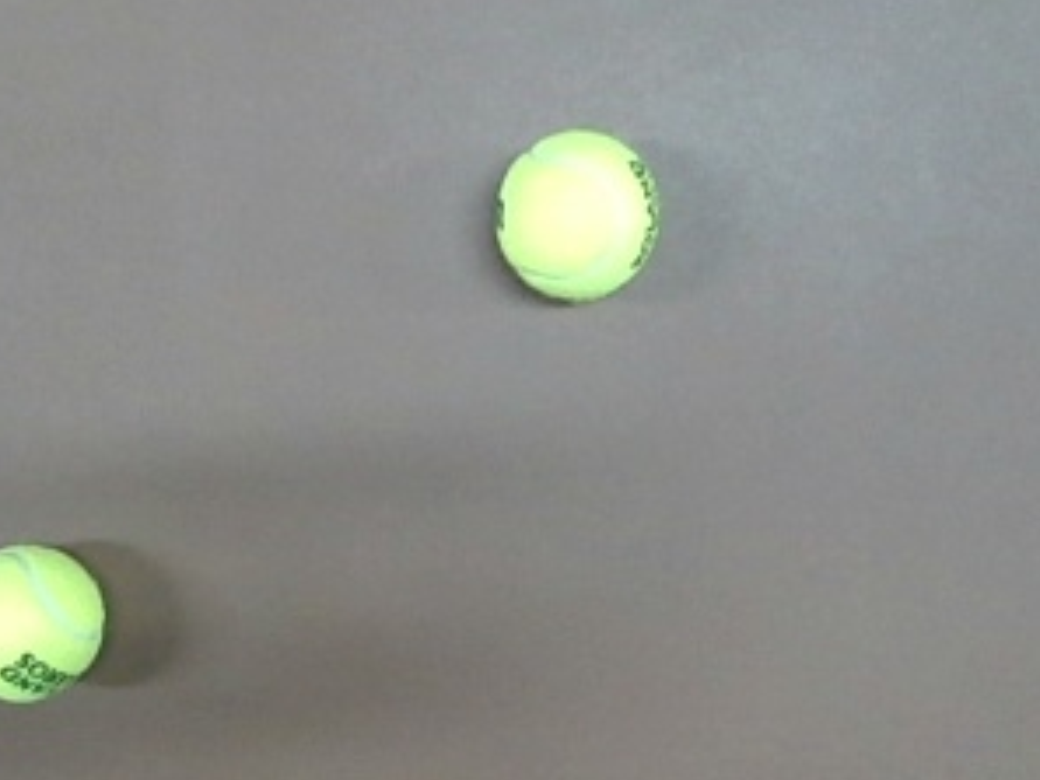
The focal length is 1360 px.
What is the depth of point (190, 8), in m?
0.583
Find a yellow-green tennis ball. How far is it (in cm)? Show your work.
Location: (26, 610)
Endpoints: (22, 547), (22, 701)
Span in pixels = 701 - 547 = 154 px
Physical span ≈ 6.6 cm
Distance from the camera = focal length × physical span / span in pixels = 1360 × 6.6 / 154 = 58.3 cm
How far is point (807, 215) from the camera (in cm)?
58.7
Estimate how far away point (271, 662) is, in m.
0.628
